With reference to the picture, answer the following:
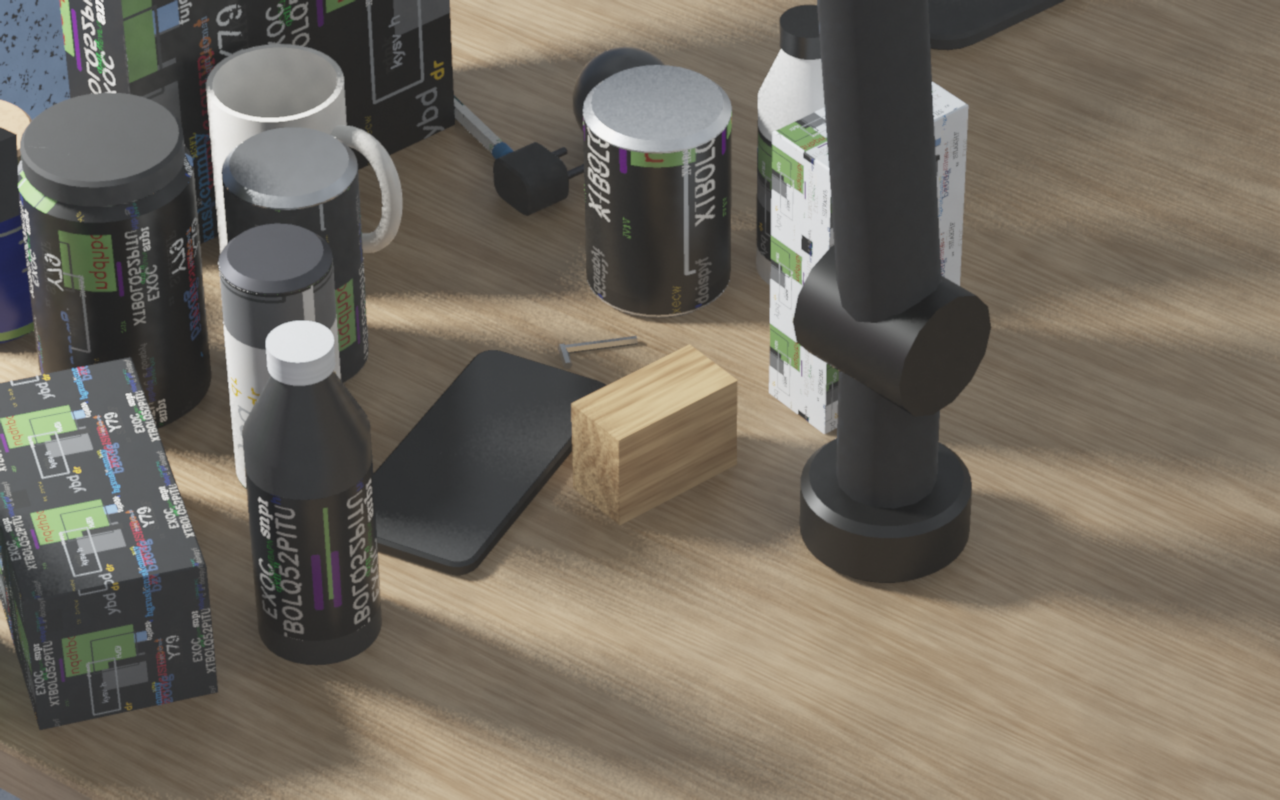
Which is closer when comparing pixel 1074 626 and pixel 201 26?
pixel 1074 626

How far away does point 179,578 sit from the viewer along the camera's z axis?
1.930 m

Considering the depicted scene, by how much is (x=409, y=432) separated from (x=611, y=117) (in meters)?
0.187

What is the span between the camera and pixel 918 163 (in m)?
1.899

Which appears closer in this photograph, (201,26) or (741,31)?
(201,26)

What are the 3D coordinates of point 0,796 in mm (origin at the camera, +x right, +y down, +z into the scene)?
(-433, 268, 2931)

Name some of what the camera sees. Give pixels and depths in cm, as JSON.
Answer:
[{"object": "box", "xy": [97, 550], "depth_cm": 193.9}, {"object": "jar", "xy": [116, 245], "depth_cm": 204.8}]

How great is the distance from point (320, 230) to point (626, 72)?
191mm

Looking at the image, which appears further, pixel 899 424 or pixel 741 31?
pixel 741 31

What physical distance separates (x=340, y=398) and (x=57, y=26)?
2.799 ft

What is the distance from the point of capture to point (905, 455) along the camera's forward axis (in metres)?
2.006

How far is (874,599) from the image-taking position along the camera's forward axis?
6.648ft

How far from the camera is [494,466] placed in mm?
2092

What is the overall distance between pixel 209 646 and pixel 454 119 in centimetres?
46.3

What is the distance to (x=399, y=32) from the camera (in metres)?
2.269

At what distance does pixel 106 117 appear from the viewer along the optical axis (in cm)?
207.2

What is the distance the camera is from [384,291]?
221.7 cm

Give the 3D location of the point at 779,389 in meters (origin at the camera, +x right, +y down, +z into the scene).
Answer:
(0.069, -0.005, 2.138)
